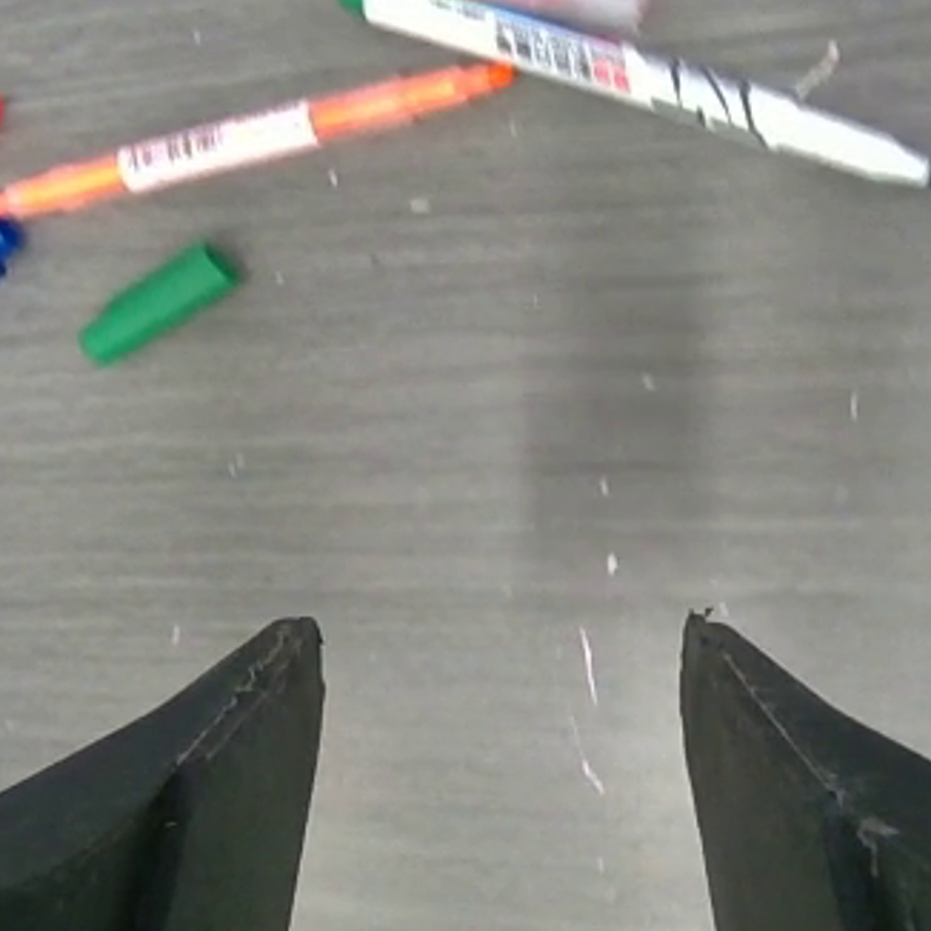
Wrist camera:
Question: With col = 1 - int(2 * x / width), which index would the green cap at <195, 275> get, column 0 or column 1? Format: JSON
Answer: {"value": "column 1"}

Question: If the wrist turned the camera toward the green cap at <195, 275>, would it be turning left or right? Format: JSON
Answer: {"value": "left"}

